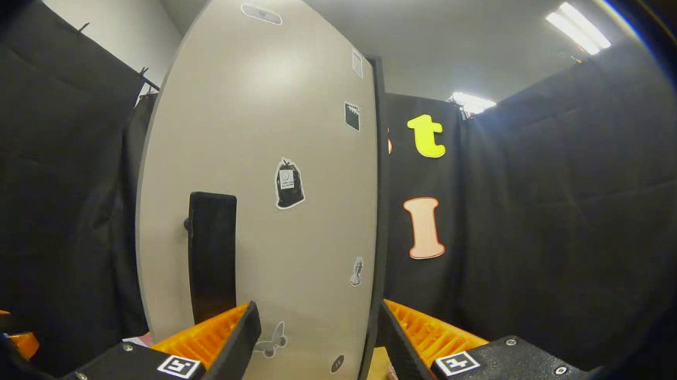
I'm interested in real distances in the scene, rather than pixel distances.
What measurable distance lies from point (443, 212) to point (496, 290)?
451mm

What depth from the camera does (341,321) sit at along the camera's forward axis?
285 mm

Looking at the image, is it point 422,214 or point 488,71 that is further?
point 488,71

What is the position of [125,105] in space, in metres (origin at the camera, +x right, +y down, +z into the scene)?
(-0.975, -0.460, 0.756)

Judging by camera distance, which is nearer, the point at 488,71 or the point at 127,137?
the point at 127,137

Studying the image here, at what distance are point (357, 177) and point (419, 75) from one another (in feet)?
8.085

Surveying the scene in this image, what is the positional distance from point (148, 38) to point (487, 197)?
2.971 metres

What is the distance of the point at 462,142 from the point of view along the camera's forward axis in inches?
44.72

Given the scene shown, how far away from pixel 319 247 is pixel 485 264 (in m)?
0.912

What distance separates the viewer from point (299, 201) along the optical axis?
23.3cm

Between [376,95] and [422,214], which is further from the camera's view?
[422,214]

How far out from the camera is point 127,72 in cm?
74.3

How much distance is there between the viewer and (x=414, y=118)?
3.842ft

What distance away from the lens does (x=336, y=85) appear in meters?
0.308

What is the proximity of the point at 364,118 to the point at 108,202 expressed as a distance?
3.153ft

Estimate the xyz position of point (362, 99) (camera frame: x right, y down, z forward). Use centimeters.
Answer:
(4.1, -16.6, 37.2)

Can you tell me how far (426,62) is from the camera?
201.2 centimetres

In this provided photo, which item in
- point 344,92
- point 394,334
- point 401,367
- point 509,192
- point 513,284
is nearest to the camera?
point 401,367

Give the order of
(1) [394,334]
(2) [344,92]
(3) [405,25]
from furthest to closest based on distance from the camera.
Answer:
1. (3) [405,25]
2. (2) [344,92]
3. (1) [394,334]

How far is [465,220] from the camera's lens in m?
0.983

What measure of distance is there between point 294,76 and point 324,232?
0.641ft

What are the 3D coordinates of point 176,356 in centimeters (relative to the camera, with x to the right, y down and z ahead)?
(-6.2, 7.6, 5.9)

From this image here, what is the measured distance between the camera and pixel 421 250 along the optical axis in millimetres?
931
